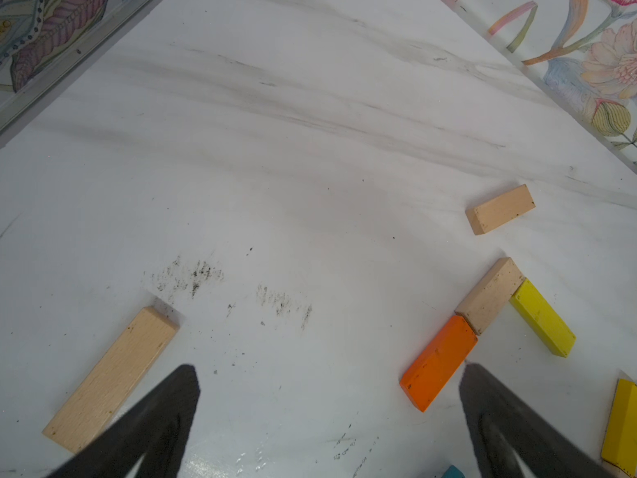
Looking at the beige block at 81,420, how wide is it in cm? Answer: about 2.9 centimeters
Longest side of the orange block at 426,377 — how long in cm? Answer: about 8.8 centimeters
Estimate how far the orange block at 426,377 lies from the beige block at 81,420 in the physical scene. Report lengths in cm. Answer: about 26.3 centimeters
